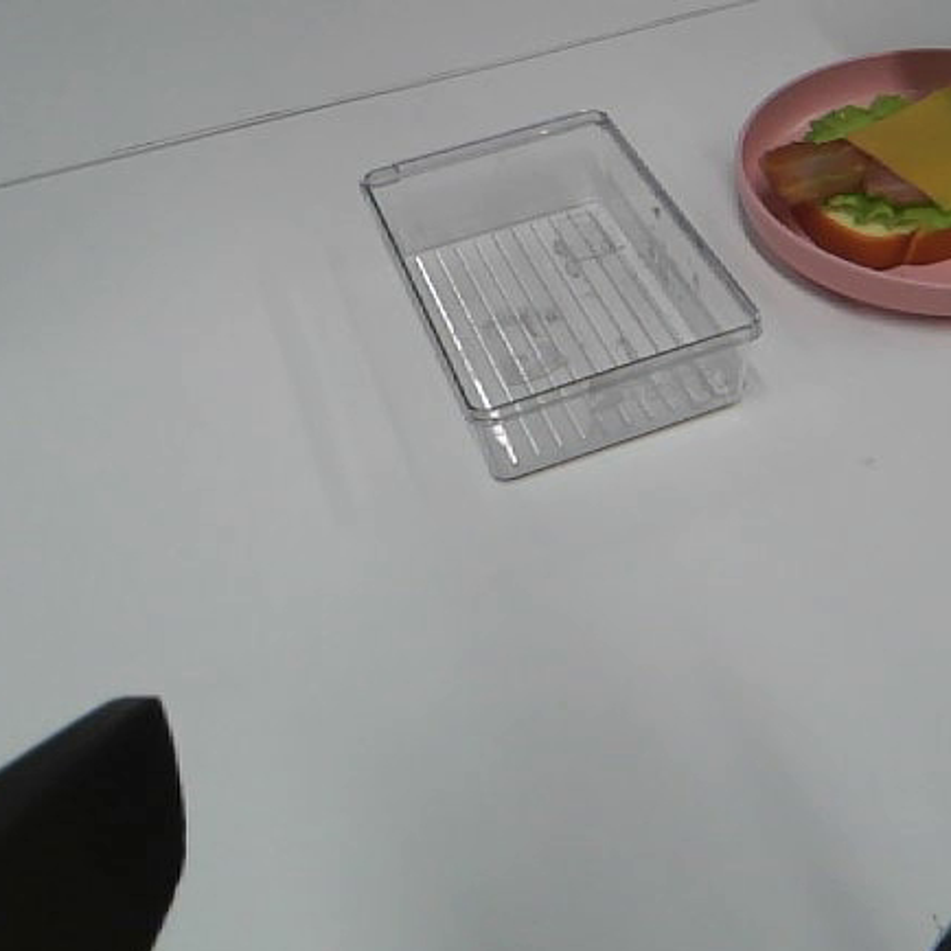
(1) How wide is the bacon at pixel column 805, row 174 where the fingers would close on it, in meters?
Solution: 0.050 m.
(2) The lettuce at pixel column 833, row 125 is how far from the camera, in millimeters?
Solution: 586 mm.
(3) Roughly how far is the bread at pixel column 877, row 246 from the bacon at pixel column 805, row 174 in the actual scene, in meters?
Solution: 0.054 m.
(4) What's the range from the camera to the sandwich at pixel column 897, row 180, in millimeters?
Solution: 544 mm.
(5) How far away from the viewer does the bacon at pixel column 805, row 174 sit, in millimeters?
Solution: 551 mm.
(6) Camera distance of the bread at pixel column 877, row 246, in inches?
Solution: 21.1 in.
